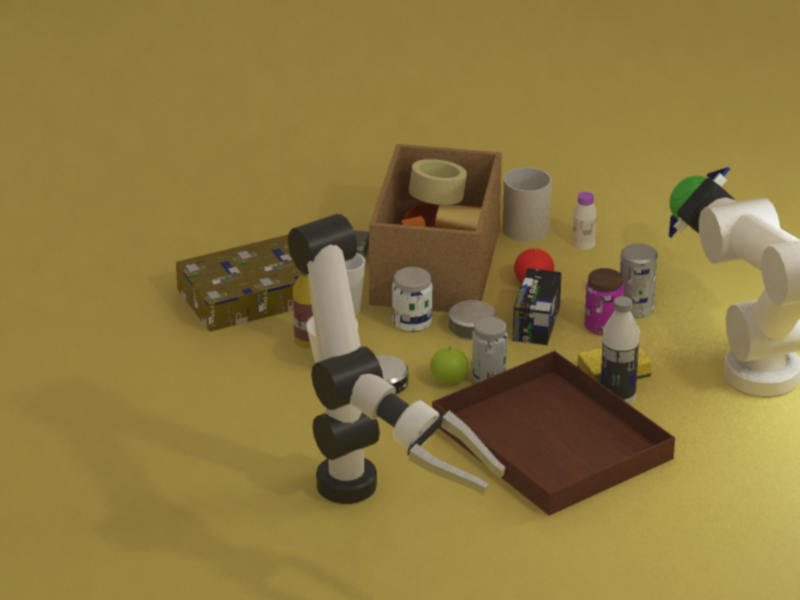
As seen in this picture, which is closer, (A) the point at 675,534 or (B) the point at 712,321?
(A) the point at 675,534

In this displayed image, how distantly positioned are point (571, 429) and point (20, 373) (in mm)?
966

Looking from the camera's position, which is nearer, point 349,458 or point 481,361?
point 349,458

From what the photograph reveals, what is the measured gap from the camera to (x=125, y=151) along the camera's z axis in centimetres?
507.8

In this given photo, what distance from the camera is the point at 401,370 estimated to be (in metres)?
4.364

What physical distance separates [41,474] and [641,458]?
0.987 metres

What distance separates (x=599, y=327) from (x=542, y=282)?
131mm

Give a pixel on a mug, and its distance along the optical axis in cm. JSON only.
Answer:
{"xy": [526, 204], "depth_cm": 474.5}

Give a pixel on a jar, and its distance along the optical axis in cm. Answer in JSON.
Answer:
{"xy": [488, 348], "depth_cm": 433.6}

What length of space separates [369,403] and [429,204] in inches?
40.76

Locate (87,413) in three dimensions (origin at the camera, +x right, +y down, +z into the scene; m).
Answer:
(-0.532, 0.193, 4.315)

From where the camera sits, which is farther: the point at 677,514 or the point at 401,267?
the point at 401,267

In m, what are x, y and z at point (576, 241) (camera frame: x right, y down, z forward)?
(0.332, -0.110, 4.764)

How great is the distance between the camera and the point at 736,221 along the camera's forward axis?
4.354 meters

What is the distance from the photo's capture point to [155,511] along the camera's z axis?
4086 millimetres

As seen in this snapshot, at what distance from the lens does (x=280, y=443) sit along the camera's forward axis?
13.922 ft

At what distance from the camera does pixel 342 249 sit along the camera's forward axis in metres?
3.929

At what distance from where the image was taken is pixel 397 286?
14.727ft

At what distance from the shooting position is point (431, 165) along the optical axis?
15.494ft
